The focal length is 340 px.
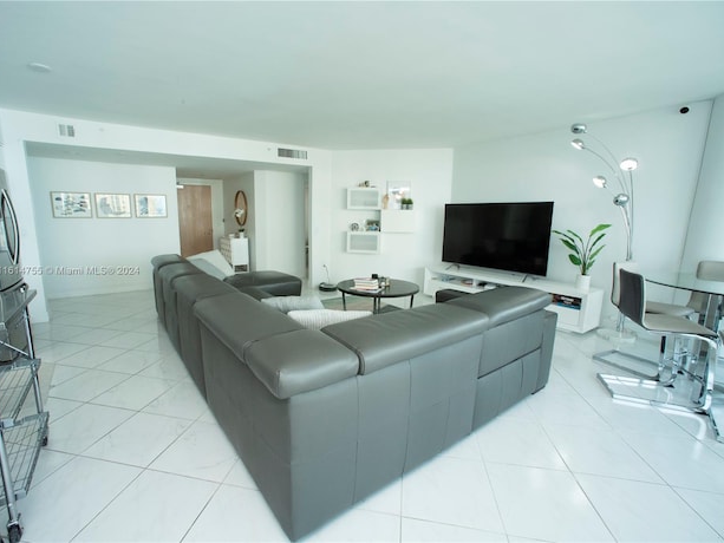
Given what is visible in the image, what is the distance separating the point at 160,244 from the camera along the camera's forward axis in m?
5.99

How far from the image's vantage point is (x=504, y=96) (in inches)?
125

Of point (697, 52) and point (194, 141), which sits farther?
point (194, 141)

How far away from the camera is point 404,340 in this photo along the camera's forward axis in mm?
1486

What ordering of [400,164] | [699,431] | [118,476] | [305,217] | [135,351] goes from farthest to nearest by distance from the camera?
[305,217], [400,164], [135,351], [699,431], [118,476]

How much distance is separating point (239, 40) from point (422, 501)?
2.91 meters

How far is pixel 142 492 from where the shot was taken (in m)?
1.66

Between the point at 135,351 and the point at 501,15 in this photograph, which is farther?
the point at 135,351

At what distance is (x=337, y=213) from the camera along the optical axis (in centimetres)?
621

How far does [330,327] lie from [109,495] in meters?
1.34

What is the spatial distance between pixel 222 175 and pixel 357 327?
7190mm

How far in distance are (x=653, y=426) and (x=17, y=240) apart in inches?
220

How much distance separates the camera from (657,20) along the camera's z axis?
6.39 feet

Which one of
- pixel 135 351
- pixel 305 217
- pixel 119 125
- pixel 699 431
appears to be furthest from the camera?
pixel 305 217

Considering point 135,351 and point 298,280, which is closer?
point 135,351

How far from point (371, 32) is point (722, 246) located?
3731 millimetres

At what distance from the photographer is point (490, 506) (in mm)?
1601

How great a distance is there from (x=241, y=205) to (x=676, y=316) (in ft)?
23.6

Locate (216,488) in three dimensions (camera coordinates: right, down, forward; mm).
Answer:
(-722, 1079, 1691)

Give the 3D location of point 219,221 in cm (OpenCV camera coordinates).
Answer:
(-366, -129, 872)

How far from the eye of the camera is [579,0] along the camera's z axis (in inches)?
69.3

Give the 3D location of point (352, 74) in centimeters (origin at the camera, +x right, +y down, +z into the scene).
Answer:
(-8, -160, 274)

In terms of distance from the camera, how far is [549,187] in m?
4.51
